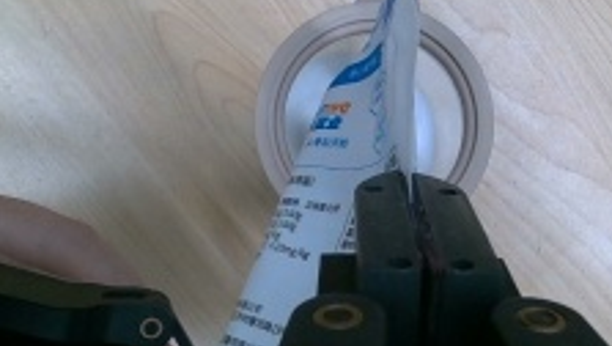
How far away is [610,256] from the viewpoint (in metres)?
0.289

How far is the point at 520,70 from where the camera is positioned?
28.9 centimetres

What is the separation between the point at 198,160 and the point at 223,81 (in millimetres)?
39

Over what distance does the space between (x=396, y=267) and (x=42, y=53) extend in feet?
0.821

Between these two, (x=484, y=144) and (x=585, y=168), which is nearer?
(x=484, y=144)

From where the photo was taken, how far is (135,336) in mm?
121

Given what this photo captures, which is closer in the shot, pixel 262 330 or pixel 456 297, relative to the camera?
pixel 456 297

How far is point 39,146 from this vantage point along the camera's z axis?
0.283 metres

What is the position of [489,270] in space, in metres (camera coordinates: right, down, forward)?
(0.025, 0.013, 0.079)

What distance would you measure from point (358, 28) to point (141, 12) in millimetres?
132

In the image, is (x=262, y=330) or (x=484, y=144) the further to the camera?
(x=484, y=144)

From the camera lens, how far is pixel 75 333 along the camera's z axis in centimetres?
11.4

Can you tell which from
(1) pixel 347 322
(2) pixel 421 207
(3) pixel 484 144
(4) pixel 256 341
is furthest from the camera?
(3) pixel 484 144

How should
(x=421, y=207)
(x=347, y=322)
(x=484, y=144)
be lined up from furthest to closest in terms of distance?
(x=484, y=144) → (x=421, y=207) → (x=347, y=322)

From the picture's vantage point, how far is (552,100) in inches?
11.40

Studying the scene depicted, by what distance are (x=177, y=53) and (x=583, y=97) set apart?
0.652ft

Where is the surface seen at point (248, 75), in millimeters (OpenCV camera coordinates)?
(-26, -45, 286)

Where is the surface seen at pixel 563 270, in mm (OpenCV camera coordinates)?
(130, 49, 288)

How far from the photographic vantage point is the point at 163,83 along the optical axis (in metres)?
0.285

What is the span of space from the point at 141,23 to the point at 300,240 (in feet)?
0.566

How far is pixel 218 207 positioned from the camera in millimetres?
284

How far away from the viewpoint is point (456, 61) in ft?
0.639

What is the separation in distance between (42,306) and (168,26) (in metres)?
0.197
